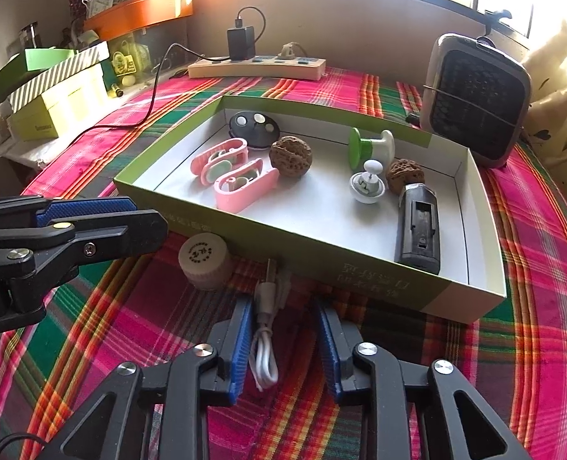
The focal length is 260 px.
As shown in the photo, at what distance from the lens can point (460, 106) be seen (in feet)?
0.62

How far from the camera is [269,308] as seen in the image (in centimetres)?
11.0

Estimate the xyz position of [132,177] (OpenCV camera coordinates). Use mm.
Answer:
(-106, -38, 156)

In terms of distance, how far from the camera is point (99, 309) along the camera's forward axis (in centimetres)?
12.2

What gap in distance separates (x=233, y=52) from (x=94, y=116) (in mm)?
286

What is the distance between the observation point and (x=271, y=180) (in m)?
0.18

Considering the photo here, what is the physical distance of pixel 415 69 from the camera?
404 millimetres

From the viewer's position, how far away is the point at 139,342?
112 millimetres

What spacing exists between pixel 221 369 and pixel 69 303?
136 mm

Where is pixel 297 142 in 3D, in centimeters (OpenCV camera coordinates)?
(1.0, -6.2, 17.4)

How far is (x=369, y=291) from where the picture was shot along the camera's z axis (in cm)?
12.4

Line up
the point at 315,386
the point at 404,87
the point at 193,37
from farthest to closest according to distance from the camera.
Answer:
1. the point at 193,37
2. the point at 404,87
3. the point at 315,386

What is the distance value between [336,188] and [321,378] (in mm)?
129

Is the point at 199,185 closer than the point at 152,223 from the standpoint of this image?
No

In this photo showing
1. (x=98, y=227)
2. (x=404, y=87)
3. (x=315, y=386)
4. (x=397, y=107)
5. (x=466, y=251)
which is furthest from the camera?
(x=404, y=87)

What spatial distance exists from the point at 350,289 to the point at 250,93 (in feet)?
1.00

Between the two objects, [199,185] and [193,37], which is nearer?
[199,185]

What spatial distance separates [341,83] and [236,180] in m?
0.31

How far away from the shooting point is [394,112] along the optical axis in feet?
0.96

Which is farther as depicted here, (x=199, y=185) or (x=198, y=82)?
(x=198, y=82)

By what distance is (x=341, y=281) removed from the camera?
0.414ft

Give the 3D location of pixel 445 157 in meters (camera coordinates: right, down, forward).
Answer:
(0.143, -0.065, 0.188)

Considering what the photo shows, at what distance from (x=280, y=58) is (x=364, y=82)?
15.4 cm
